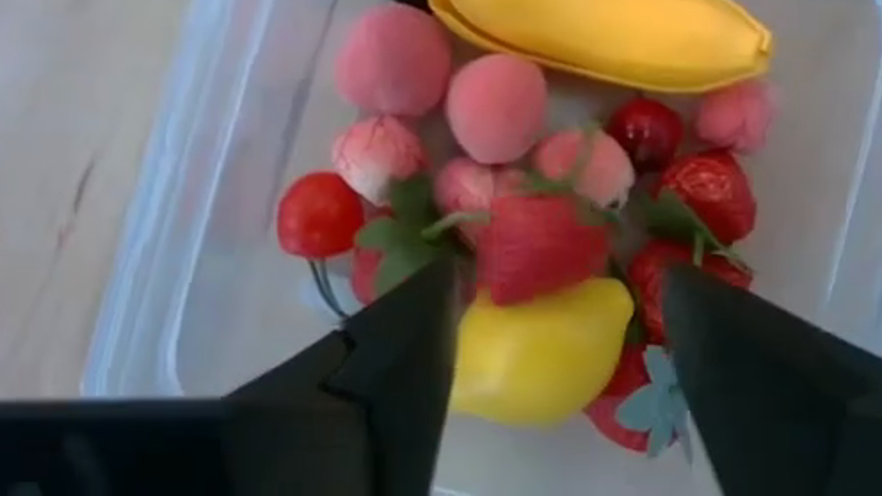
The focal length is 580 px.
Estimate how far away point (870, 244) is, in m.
0.202
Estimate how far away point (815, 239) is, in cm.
20.1
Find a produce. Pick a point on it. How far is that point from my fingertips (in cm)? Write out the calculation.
Where the fingertips would meet: pixel (563, 282), depth ≈ 11.0 cm
Produce: pixel (541, 214), depth ≈ 14.2 cm
Ahead = object depth - fingertip depth = 14.2 - 11.0 = 3.2 cm
Right of the fingertips ≈ -0.2 cm
Down from the fingertips ≈ -1.1 cm
Total distance = sqrt(ahead^2 + right^2 + down^2) = sqrt(3.2^2 + (-0.2)^2 + (-1.1)^2) = 3.4 cm
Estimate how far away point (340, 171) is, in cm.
15.8
